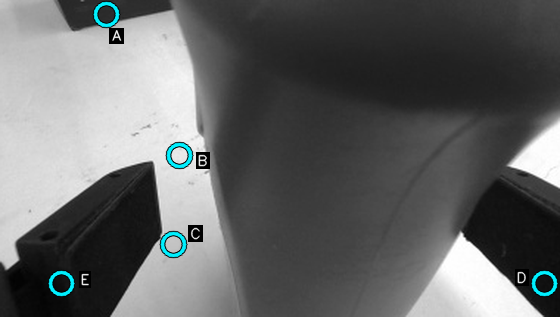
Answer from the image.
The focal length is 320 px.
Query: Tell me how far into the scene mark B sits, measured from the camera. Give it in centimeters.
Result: Roughly 22.2cm.
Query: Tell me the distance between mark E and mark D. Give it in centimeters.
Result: Roughly 10.2cm.
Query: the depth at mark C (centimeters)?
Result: Roughly 17.8cm.
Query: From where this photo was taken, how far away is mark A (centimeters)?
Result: Roughly 34.1cm.
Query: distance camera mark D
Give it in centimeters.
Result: Roughly 7.4cm.
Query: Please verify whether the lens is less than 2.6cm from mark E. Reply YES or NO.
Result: NO.
